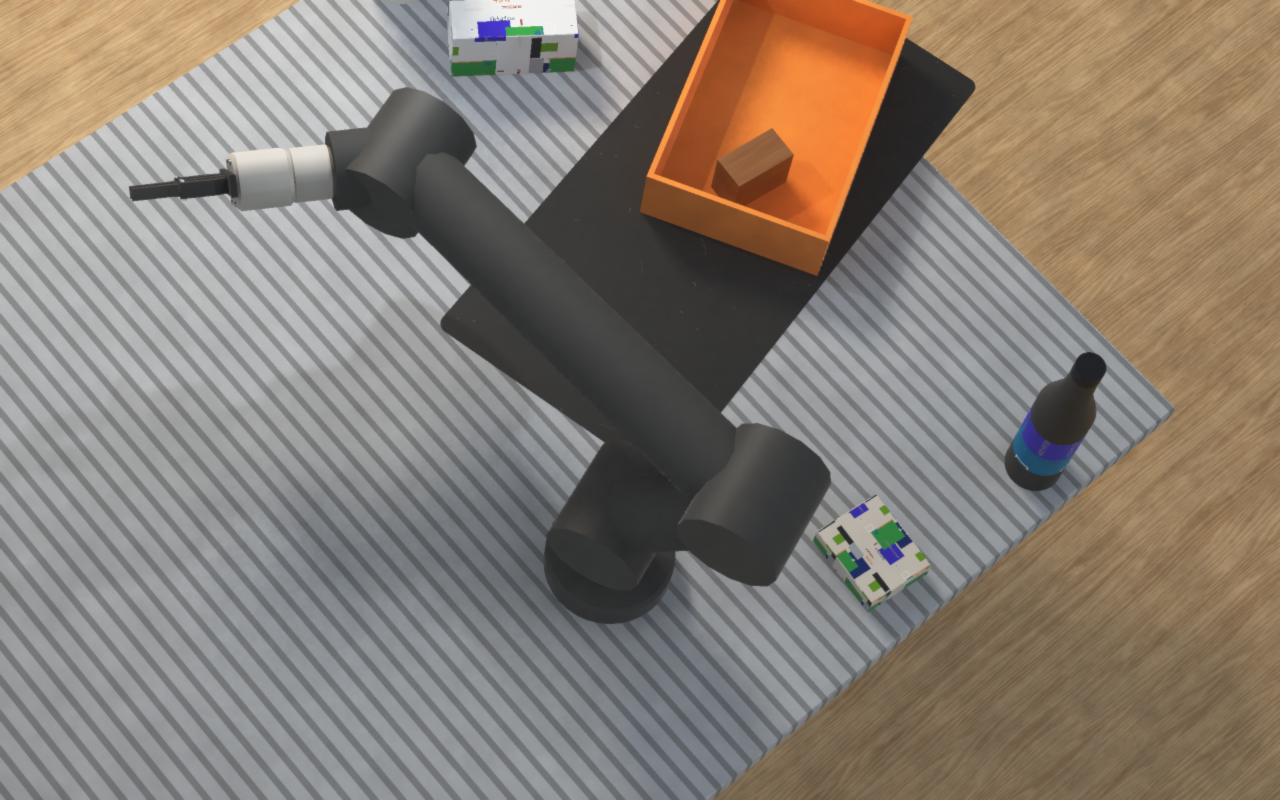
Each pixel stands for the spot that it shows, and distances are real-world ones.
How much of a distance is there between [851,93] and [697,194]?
26.3 cm

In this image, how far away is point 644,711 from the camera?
2384 millimetres

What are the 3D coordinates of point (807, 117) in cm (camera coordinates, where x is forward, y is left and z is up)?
(268.5, -18.2, 30.7)

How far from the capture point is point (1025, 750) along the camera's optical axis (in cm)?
312.0

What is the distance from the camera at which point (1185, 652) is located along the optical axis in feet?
10.491

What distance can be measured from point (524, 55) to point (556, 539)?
1.980 feet

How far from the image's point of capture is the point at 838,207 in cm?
255.6

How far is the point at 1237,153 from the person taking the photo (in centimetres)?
353.3

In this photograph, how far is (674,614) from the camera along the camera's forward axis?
7.971 feet

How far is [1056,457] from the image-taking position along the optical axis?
8.025 ft

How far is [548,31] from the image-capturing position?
2.617m

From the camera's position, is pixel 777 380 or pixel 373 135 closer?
pixel 373 135

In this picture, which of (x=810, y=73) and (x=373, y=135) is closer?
(x=373, y=135)

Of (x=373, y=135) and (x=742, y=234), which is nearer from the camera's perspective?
(x=373, y=135)

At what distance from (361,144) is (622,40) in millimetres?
489

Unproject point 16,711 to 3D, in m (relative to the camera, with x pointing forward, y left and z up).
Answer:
(2.326, 0.588, -0.294)

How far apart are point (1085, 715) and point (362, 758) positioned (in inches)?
45.76
